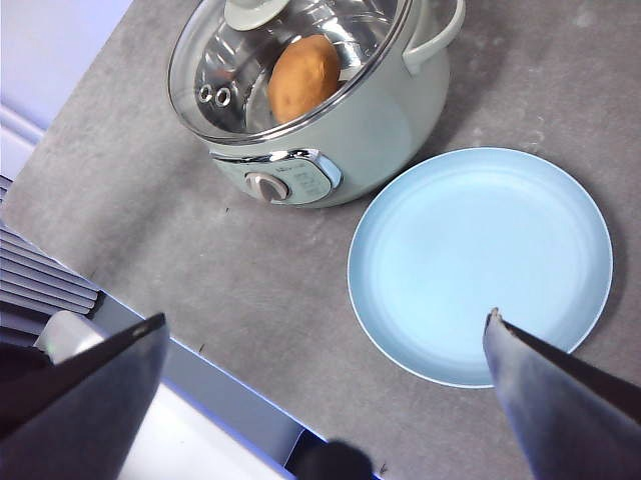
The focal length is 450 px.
The potato — how far ahead of the fingertips along the approach axis? Give it in cm.
Answer:
31.6 centimeters
How far to the left or right of where the gripper is pointing is the plate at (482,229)? Give it in cm.
Answer:
Right 13.1 centimeters
Which way is the potato from the gripper, left or right?
Answer:
Left
Along the approach direction, how far is the lid at (221,67) past the fingertips? Give it in cm.
Answer:
38.1 centimeters
Camera view: the lid at (221,67) left or right of the gripper?
Answer:
Left
Project the fingertip-to-plate vector onto the approach axis: how long is it? Give it in cm.
Answer:
24.3 centimeters
